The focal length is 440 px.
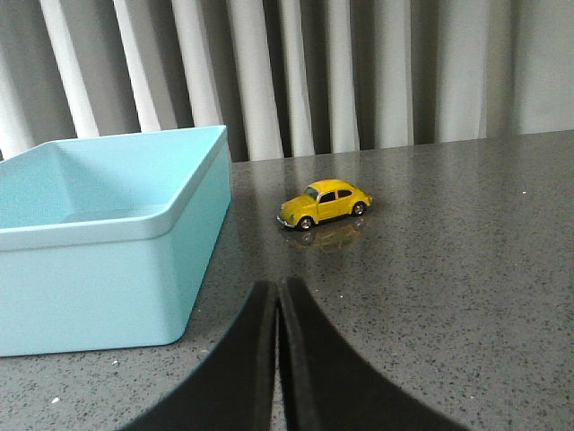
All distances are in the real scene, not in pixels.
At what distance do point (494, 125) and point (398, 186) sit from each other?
0.287 meters

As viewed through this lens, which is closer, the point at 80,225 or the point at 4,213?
the point at 80,225

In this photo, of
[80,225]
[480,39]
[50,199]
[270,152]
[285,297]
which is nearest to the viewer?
[285,297]

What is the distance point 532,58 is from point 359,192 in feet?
1.408

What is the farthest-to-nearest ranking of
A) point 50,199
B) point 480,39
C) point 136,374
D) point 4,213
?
point 480,39 > point 50,199 > point 4,213 > point 136,374

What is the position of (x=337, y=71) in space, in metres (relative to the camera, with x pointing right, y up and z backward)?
(0.083, 0.208, -0.737)

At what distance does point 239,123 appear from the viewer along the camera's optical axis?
0.809 metres

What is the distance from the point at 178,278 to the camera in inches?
12.41

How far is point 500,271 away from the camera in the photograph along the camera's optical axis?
371 millimetres

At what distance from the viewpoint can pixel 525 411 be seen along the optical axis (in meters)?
0.242

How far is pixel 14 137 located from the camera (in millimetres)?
775

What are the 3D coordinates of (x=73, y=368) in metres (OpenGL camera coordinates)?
(-0.150, -0.121, -0.312)

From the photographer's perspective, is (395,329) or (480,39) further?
(480,39)

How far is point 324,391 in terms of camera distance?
66 mm

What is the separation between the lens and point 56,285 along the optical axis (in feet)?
0.977

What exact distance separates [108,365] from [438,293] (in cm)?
25.1

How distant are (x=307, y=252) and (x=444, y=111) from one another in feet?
1.455

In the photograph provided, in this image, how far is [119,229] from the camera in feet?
0.917

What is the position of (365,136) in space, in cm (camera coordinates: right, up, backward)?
(13.9, 10.5, -78.8)

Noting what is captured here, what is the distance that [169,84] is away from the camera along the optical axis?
77.7 cm

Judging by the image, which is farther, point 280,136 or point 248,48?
point 280,136

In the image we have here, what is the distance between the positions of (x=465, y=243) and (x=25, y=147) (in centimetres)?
73.9

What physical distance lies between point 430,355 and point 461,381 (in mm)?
26
